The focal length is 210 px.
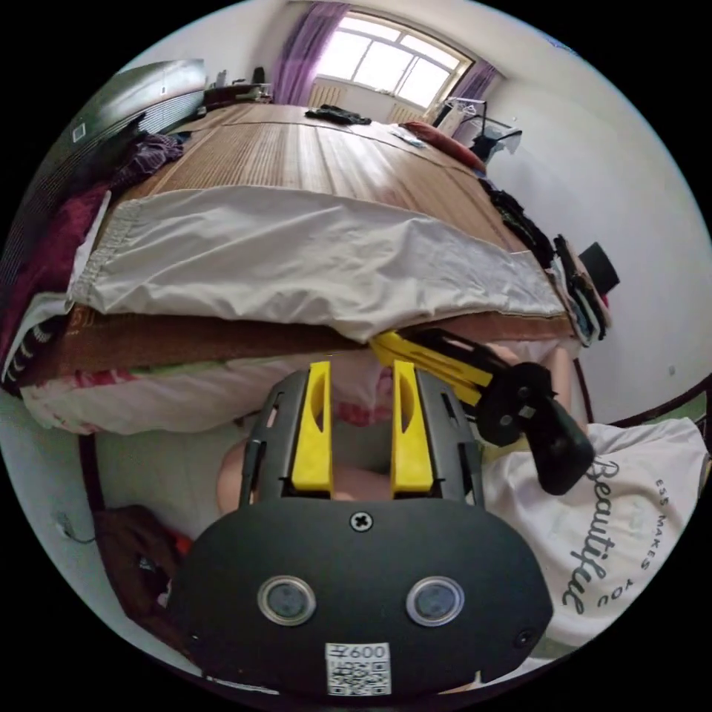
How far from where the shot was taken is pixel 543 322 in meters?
0.75

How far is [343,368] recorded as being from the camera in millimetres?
395

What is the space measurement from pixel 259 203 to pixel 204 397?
1.662 feet

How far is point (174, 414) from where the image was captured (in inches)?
12.34

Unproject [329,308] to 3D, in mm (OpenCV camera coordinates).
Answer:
(-55, -99, 364)

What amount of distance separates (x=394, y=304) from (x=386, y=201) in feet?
1.68

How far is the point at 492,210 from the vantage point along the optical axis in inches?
41.82

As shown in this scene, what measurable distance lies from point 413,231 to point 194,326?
629 mm

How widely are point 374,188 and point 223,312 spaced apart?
0.75m

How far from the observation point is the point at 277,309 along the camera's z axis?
13.25 inches

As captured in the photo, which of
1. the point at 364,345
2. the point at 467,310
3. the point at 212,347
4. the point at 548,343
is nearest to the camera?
the point at 212,347

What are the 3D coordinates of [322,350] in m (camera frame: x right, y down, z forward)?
(-0.066, -0.023, 0.367)

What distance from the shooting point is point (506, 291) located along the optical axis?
0.68 m

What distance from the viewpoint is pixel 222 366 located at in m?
0.31

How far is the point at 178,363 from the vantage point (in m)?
0.27

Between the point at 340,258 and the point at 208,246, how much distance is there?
303 mm

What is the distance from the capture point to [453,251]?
632 mm

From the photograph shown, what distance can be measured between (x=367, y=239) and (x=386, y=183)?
20.16 inches

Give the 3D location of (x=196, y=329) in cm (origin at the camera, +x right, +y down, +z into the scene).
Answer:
(-27.8, -5.8, 29.0)

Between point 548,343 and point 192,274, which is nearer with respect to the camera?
point 192,274

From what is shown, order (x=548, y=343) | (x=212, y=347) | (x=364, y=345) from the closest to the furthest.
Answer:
(x=212, y=347), (x=364, y=345), (x=548, y=343)
